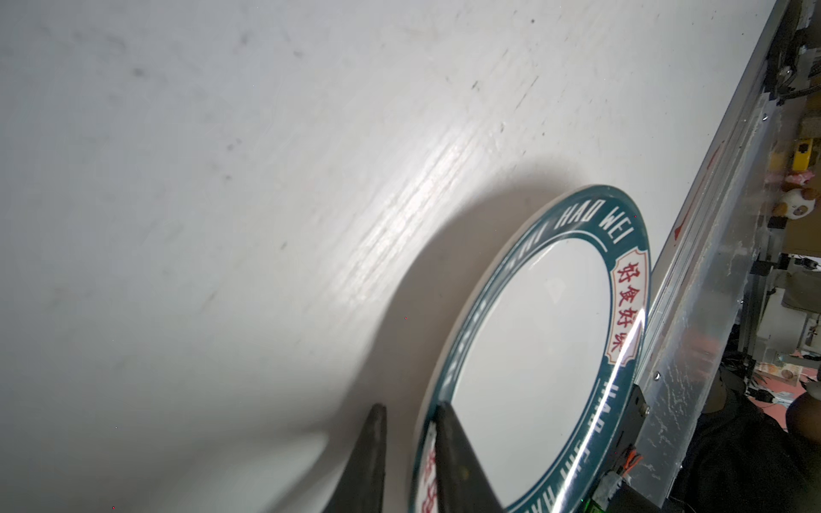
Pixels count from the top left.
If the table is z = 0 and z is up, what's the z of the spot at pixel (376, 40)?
0 millimetres
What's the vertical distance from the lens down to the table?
69 millimetres
